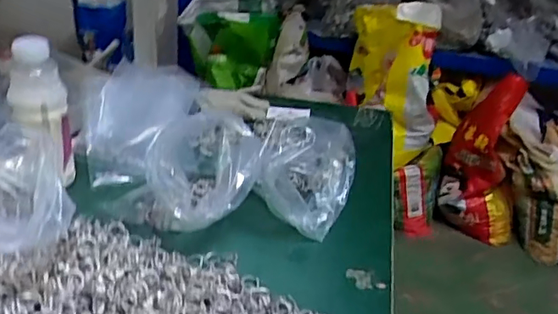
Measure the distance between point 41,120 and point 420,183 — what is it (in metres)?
1.444

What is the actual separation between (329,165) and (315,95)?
1.257 metres

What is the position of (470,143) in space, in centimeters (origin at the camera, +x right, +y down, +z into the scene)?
(62.3, -4.3, 179.5)

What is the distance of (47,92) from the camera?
2.214 feet

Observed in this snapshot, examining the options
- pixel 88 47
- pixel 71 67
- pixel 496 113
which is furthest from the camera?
pixel 88 47

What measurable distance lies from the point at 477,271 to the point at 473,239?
6.37 inches

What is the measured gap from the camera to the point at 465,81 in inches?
74.84

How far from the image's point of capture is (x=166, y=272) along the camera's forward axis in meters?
0.554

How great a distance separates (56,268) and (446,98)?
165.2 cm

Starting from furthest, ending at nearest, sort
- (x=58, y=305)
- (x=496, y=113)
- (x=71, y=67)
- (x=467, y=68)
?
1. (x=467, y=68)
2. (x=496, y=113)
3. (x=71, y=67)
4. (x=58, y=305)

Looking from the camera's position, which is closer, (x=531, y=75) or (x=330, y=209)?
(x=330, y=209)

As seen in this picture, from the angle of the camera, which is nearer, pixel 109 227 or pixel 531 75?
pixel 109 227

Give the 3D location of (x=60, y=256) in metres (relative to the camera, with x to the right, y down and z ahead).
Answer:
(-0.204, 0.093, 0.515)

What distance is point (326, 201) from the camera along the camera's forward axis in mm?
718

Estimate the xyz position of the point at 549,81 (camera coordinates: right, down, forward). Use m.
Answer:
(0.923, -0.256, 1.878)

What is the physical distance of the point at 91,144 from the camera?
0.801m

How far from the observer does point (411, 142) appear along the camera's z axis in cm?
177.9

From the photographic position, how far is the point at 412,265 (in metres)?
1.780

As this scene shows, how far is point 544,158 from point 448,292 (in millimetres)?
551

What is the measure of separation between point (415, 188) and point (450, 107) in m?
0.319

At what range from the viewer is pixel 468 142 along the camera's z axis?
1.797m

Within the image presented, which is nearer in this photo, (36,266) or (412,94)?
(36,266)

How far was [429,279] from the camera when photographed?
1.722 meters
